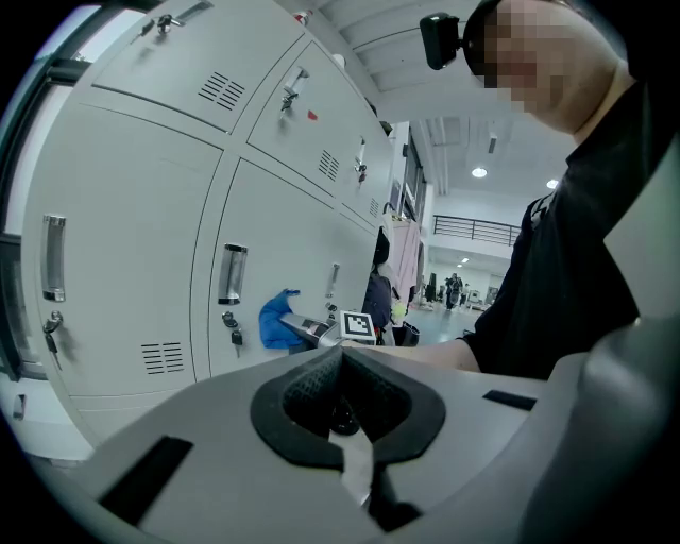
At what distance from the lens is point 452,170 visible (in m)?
4.075

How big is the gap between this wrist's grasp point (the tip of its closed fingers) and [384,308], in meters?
1.013

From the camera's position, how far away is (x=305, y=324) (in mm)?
288

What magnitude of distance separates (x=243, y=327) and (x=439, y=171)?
6.142 metres

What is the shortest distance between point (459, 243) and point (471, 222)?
0.842 meters

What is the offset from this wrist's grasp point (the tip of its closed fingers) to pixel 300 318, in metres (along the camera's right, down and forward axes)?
(-0.086, 0.040, 0.190)

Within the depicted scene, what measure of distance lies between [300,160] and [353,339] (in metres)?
0.381

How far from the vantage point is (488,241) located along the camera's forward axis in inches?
156.54

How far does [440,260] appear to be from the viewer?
203.16 inches

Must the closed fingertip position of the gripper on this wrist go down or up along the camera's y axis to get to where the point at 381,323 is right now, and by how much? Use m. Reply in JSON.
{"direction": "down", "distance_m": 0.321}

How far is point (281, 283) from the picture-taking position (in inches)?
13.34

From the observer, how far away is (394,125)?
177.4cm

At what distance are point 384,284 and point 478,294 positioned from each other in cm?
560.0

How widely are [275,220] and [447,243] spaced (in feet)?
18.560

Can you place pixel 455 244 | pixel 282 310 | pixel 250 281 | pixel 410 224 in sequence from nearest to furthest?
1. pixel 250 281
2. pixel 282 310
3. pixel 410 224
4. pixel 455 244

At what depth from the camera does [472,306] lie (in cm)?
445.6

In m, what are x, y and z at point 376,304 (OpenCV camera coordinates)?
(0.243, 0.228, 1.036)

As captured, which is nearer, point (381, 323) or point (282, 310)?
point (282, 310)

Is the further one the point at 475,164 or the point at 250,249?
the point at 475,164

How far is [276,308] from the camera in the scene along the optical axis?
317 millimetres

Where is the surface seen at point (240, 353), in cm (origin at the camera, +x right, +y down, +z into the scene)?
(-20.6, 17.3, 28.0)

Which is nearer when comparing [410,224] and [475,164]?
[410,224]

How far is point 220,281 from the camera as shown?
0.768 feet

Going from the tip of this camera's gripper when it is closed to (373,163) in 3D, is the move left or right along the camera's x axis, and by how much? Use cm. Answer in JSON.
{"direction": "right", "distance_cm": 12.3}

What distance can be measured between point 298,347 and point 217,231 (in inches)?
10.42

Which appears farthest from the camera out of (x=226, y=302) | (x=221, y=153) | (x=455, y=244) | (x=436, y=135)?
(x=455, y=244)

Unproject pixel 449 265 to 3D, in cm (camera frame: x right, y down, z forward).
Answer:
(391.5, -18.2, 507.2)
